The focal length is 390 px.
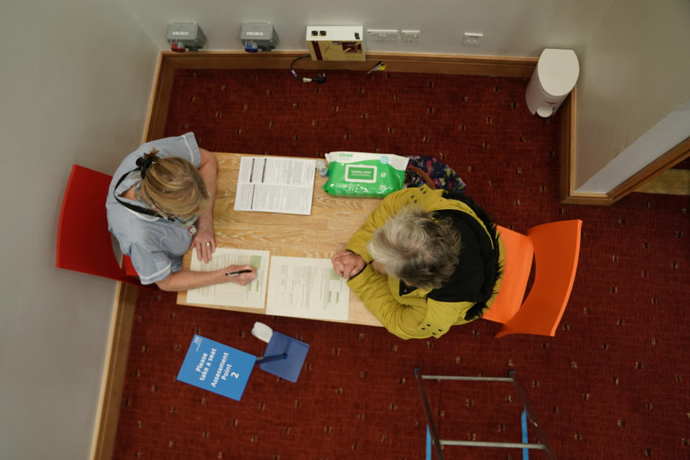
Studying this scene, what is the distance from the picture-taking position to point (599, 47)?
6.86 feet

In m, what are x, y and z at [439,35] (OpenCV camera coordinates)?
(0.56, -1.15, 2.33)

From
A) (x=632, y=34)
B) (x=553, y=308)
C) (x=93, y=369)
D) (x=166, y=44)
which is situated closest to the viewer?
(x=553, y=308)

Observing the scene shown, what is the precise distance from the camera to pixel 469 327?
235cm

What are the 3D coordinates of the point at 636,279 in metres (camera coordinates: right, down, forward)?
(1.74, 0.29, 2.34)

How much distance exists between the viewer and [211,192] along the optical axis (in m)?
1.70

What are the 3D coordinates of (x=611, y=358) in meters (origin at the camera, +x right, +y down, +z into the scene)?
(1.54, 0.74, 2.27)

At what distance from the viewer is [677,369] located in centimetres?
223

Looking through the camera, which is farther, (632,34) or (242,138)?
(242,138)

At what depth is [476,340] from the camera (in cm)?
234

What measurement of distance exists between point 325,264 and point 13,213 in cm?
133

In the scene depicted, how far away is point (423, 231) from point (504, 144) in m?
1.58

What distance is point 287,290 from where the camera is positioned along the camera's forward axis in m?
1.61

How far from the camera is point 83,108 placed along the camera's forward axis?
204cm

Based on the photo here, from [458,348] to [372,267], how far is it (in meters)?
1.07

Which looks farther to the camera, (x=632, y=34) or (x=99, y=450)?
(x=99, y=450)

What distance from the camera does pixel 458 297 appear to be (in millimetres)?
1375

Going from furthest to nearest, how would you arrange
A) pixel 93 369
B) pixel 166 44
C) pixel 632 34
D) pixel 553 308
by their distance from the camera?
pixel 166 44 > pixel 93 369 > pixel 632 34 > pixel 553 308

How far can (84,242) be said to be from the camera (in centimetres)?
170

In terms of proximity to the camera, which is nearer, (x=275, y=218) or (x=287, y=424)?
(x=275, y=218)

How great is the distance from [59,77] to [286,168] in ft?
4.00

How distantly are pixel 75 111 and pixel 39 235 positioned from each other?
0.65 metres

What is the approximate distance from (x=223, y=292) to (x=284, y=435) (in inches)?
46.0
